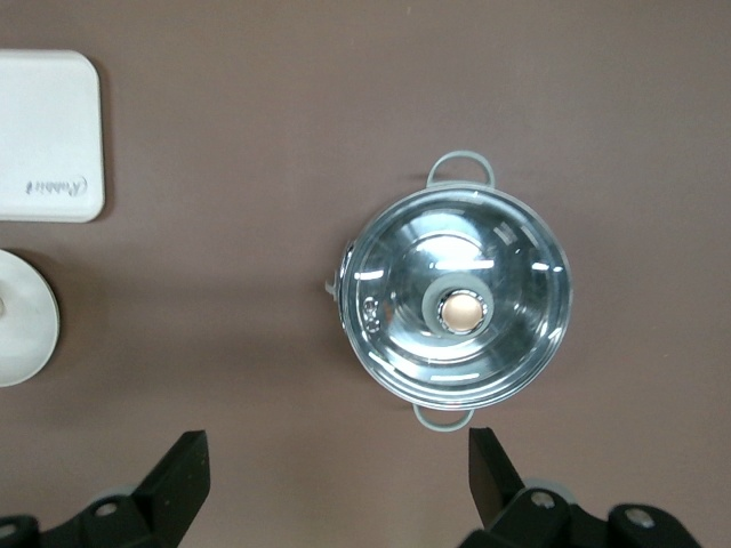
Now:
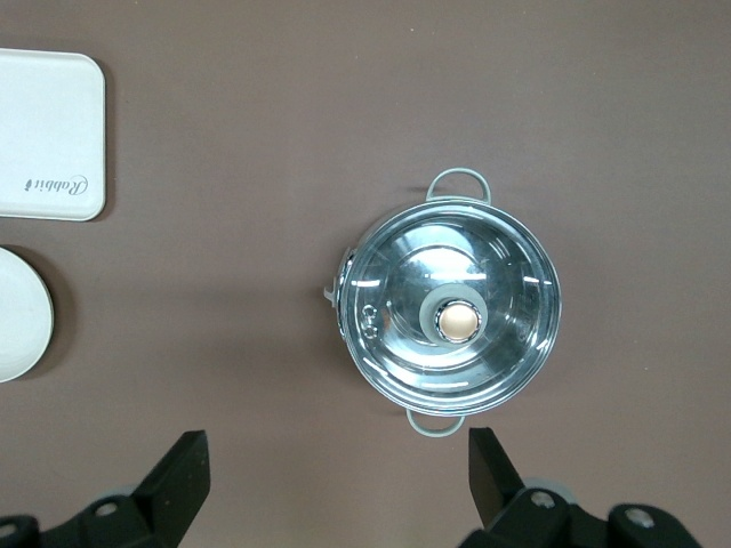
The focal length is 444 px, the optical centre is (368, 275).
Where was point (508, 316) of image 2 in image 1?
[518, 305]
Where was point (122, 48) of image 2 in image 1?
[115, 45]
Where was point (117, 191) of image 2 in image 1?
[116, 190]
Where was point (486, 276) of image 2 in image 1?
[492, 264]
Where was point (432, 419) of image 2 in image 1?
[439, 413]
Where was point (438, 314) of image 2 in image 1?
[440, 305]
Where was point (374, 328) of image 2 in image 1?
[376, 321]
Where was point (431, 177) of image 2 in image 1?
[432, 162]
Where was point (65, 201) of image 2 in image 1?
[66, 202]
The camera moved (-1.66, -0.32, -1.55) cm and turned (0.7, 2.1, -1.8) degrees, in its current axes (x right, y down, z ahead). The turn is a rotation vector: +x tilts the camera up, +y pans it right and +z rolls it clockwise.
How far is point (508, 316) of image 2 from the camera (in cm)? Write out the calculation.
Same point in image 1: (518, 305)
Lens distortion: small
Corrected for the turn = (518, 305) rotated by (-0.7, -2.1, 1.8) degrees = (499, 314)
Parallax in x = 499 − 508 = -9 px, too small to triangulate
Depth by eye ≈ 55.6 cm
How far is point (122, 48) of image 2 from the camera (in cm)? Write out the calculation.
Same point in image 1: (115, 45)
Lens distortion: small
Corrected for the turn = (115, 45) rotated by (-0.7, -2.1, 1.8) degrees = (102, 39)
Parallax in x = 102 − 122 = -20 px
Pixels from centre = 102 − 368 = -266 px
Depth = (focal length × move right − pixels from centre × move ahead) / parallax = (444 × (-1.66) − (-266) × (-1.55)) / (-20) = (-737.04 − 412.3) / (-20) = -1149.34 / (-20) = 57.5 cm
